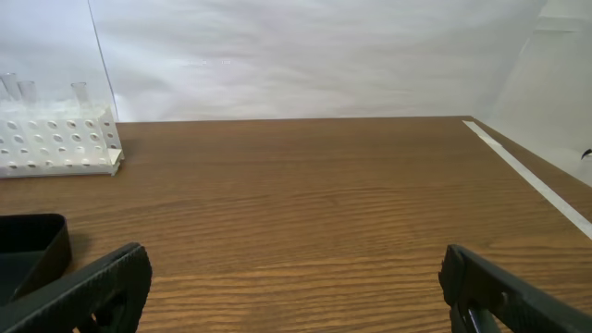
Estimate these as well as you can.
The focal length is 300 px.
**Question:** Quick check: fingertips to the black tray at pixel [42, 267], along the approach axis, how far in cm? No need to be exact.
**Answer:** approx. 11 centimeters

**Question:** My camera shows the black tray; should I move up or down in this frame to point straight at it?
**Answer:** down

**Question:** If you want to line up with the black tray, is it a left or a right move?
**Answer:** left

